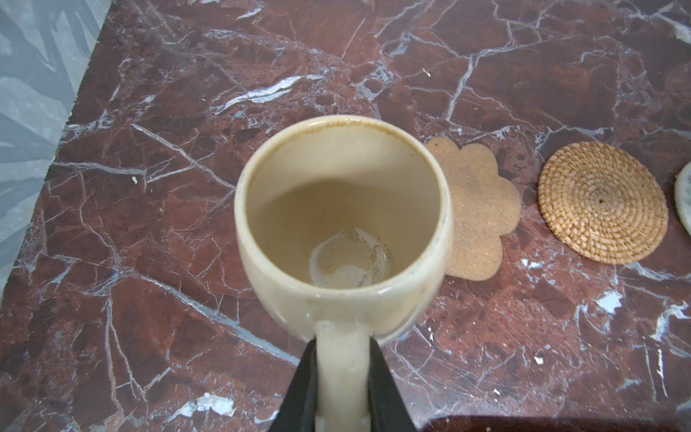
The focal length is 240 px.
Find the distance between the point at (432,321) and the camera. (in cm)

20.5 centimeters

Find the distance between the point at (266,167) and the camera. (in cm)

11.0 centimeters

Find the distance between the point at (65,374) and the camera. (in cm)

20.9 centimeters

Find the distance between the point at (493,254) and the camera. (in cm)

20.9 centimeters

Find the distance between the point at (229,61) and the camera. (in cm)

27.9 centimeters

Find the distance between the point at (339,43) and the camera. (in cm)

27.8 centimeters

